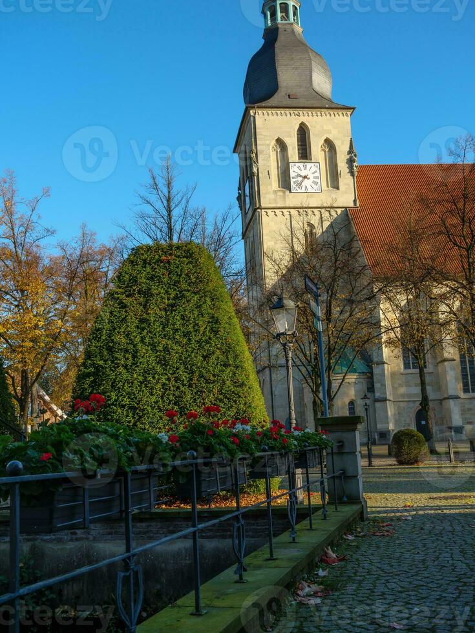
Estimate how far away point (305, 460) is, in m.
7.93
